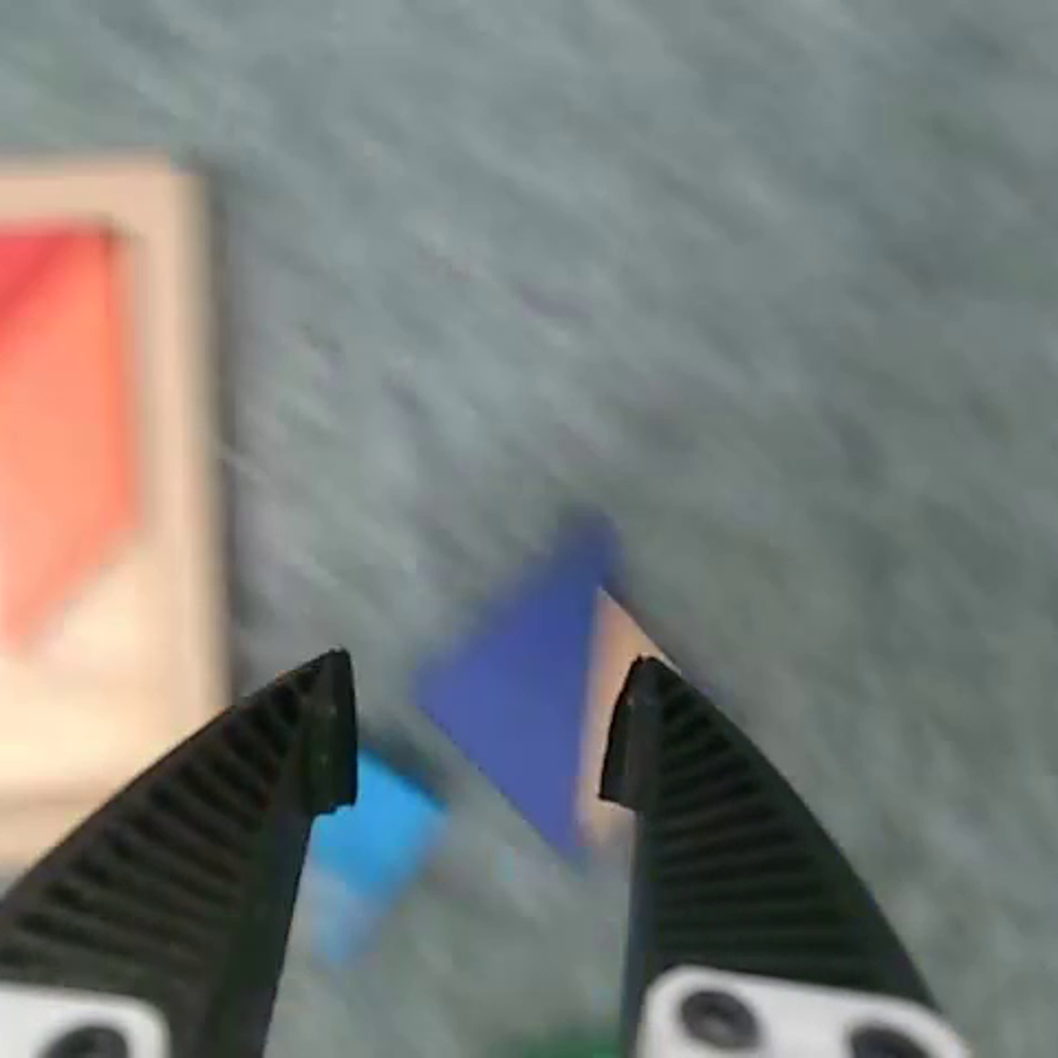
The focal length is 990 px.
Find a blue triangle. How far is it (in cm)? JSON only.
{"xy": [508, 693], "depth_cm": 17.9}
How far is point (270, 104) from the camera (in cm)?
17.3
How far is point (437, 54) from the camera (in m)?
0.174
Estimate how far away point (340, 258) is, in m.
0.176
